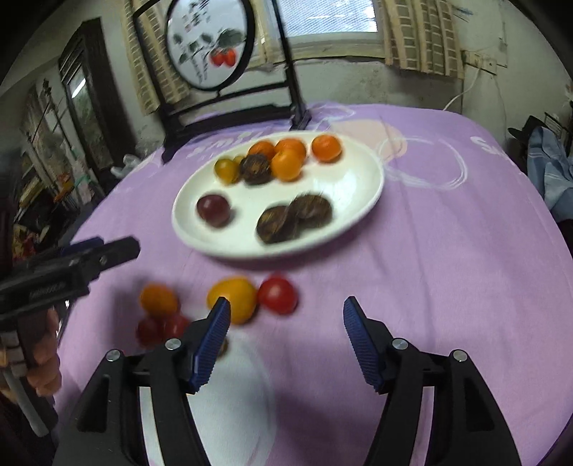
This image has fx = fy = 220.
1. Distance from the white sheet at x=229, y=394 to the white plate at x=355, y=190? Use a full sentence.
In the real scene, the white plate at x=355, y=190 and the white sheet at x=229, y=394 are separated by 237 mm, point to point.
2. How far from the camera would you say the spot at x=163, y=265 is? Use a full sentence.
The range from the camera to the spot at x=163, y=265 is 228 mm.
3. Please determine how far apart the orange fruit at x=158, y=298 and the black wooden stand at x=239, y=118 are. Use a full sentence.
Taking depth into account, the orange fruit at x=158, y=298 and the black wooden stand at x=239, y=118 are 421 mm apart.
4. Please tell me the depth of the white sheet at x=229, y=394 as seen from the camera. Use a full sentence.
In this image, the depth of the white sheet at x=229, y=394 is roughly 131 mm.
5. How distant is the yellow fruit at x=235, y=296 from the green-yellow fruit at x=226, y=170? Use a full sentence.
Between the green-yellow fruit at x=226, y=170 and the yellow fruit at x=235, y=296, the distance is 195 mm.
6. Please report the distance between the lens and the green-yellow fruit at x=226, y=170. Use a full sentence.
The distance between the lens and the green-yellow fruit at x=226, y=170 is 284 mm.
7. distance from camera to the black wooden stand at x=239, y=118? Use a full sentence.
The black wooden stand at x=239, y=118 sits 429 mm from the camera.
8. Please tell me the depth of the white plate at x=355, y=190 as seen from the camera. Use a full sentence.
From the viewpoint of this photo, the white plate at x=355, y=190 is 240 mm away.
